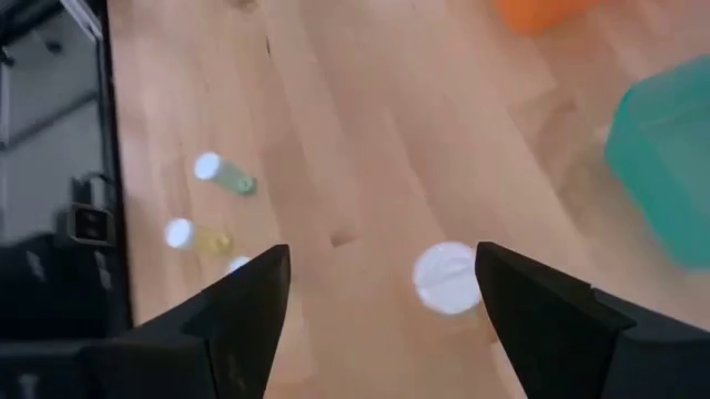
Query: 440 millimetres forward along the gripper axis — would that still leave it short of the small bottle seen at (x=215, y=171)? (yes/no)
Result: No.
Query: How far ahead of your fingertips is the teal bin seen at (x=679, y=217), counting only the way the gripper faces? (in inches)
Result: 4.1 inches.
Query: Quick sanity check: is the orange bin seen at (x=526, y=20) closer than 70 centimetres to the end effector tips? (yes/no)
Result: Yes.
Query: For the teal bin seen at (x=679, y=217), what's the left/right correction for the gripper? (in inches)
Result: Right 7.4 inches.
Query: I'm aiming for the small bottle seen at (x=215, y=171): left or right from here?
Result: Left.
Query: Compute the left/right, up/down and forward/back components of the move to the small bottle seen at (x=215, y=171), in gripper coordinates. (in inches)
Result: Left 5.3 inches, down 1.3 inches, forward 8.4 inches.
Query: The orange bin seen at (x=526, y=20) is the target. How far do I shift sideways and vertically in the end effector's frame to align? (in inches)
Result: Right 5.5 inches, up 3.6 inches.
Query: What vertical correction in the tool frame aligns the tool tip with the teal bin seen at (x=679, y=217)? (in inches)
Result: Down 1.3 inches.
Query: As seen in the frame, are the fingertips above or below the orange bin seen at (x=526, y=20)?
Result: Below.
